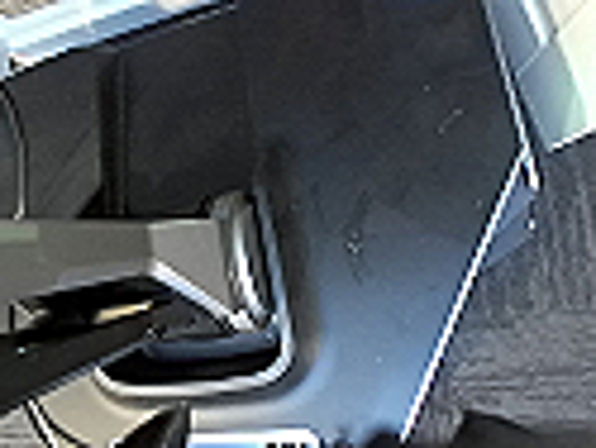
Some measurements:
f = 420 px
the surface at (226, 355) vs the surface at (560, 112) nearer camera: the surface at (226, 355)
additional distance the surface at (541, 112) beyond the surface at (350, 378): 0.172 metres
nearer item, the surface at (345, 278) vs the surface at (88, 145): the surface at (345, 278)
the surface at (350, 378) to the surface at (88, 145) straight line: 0.390 metres
